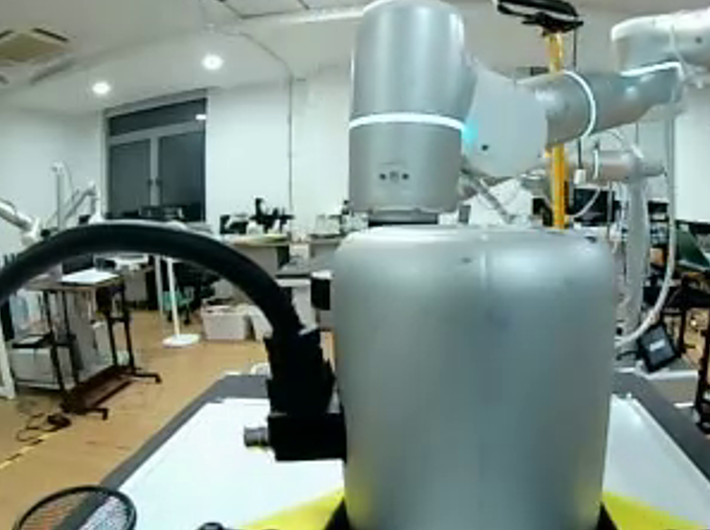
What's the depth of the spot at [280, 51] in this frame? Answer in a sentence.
From the viewpoint of this photo, the spot at [280, 51] is 4.56 m away.
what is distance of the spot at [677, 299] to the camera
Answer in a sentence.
The spot at [677, 299] appears at a camera distance of 2.25 m.
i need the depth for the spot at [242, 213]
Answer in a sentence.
The spot at [242, 213] appears at a camera distance of 5.63 m.
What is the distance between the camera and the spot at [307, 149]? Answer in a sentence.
By my estimate, the spot at [307, 149] is 5.38 m from the camera.
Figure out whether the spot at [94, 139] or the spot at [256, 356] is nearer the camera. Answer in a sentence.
Weighing the spot at [256, 356] against the spot at [94, 139] for camera distance, the nearer is the spot at [256, 356].
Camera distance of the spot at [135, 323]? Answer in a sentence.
Relative to the camera, the spot at [135, 323] sits at a depth of 4.87 m.
